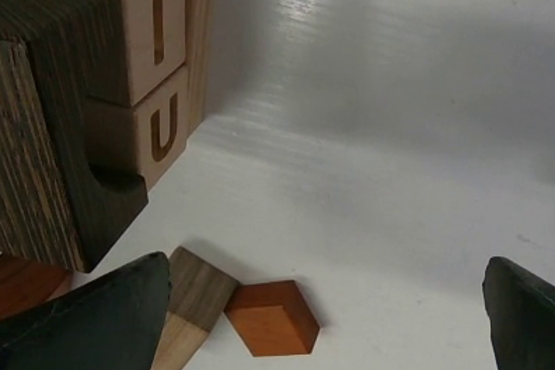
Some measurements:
Lateral shift needed to align the end effector with the dark wooden block at [4, 51]? 5.5 centimeters to the left or so.
How much farther forward along the gripper's axis is the tan block at [139, 139] than the fingertips? I'd say 2.2 centimeters.
Figure out whether the brown wooden block at [272, 320] lies left or right of the hand. It's left for the brown wooden block at [272, 320].
